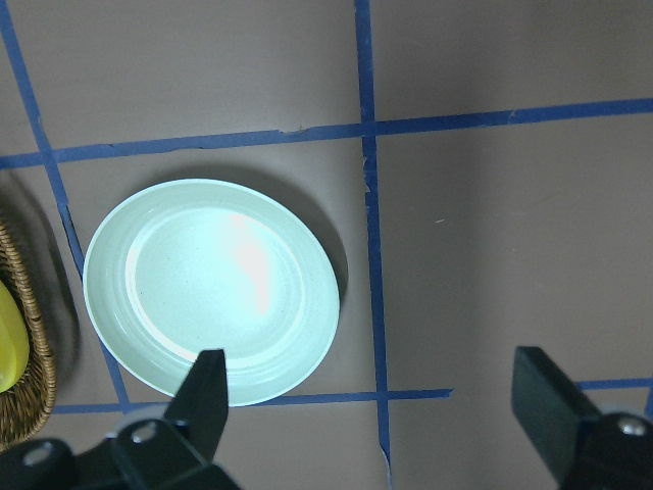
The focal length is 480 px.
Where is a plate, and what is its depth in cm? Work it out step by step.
Location: (198, 264)
Edge pixels: (83, 268), (338, 312)
Apparent span = √((338 - 83)² + (312 - 268)²) = 259 px
Physical span ≈ 19.5 cm
Distance from the camera = focal length × physical span / apparent span = 480 × 19.5 / 259 = 36.1 cm
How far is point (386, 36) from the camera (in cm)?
31.3
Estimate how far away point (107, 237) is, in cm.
35.4
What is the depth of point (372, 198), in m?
0.355
